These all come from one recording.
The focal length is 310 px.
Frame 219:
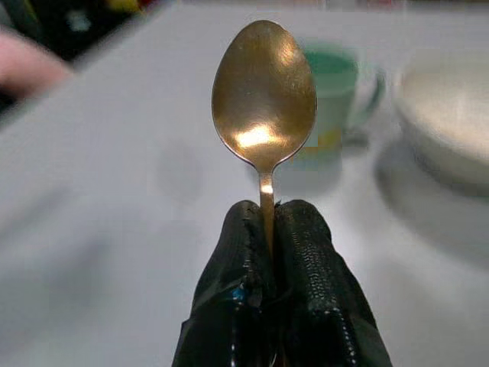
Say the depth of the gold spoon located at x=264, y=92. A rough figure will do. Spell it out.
twelve centimetres
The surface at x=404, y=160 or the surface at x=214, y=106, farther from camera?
the surface at x=404, y=160
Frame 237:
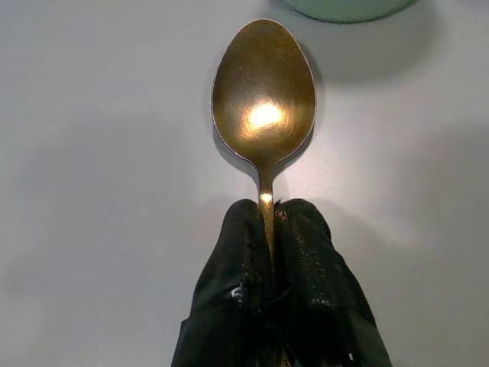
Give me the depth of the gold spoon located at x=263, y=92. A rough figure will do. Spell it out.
twelve centimetres
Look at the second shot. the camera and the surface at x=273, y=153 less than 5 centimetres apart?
no
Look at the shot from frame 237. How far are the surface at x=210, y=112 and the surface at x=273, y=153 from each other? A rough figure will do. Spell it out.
four centimetres
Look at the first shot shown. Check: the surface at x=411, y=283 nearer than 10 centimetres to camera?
no
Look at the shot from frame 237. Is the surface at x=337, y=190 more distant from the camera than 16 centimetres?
no
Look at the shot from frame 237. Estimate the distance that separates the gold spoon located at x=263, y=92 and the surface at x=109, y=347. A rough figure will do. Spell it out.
eleven centimetres
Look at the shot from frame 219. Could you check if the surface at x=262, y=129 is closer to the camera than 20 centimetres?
yes
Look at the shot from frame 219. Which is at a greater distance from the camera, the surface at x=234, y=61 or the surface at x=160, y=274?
the surface at x=160, y=274
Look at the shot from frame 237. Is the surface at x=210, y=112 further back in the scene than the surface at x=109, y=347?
yes
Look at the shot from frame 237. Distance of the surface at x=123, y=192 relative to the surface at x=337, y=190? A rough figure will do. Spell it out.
nine centimetres
